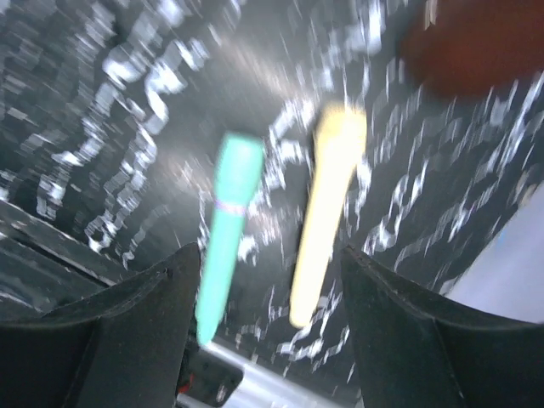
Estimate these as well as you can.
Estimate the distance between the camera and pixel (399, 151).
[1] 0.652 metres
[2] 0.349 metres
[3] 0.187 metres
[2] 0.349 metres

Estimate depth: pixel (477, 56).
[1] 0.405 metres
[2] 0.253 metres
[2] 0.253 metres

What is the distance between pixel (399, 151) and pixel (527, 25), measured point to point?
[1] 0.072 metres
[2] 0.154 metres
[3] 0.049 metres
[4] 0.105 metres
[2] 0.154 metres

Please verify whether the lens is less than 0.09 metres from pixel (177, 354).
[1] No
[2] Yes
[1] No

distance camera pixel (194, 89)
[1] 0.705 metres
[2] 1.543 metres
[3] 0.322 metres
[4] 0.147 metres
[3] 0.322 metres

